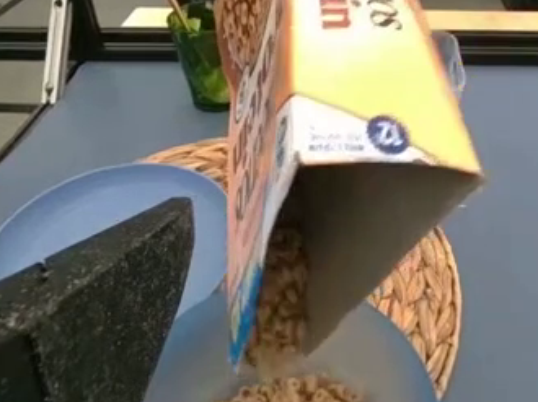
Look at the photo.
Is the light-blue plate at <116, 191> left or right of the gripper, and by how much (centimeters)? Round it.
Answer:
Left by 20 centimeters.
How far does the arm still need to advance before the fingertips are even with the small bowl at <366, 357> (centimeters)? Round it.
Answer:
Approximately 16 centimeters.
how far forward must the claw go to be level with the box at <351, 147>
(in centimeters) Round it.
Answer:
Approximately 3 centimeters.
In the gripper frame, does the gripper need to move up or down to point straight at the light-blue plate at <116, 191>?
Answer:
Down.
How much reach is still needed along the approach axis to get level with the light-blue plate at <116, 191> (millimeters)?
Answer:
Approximately 327 millimeters.
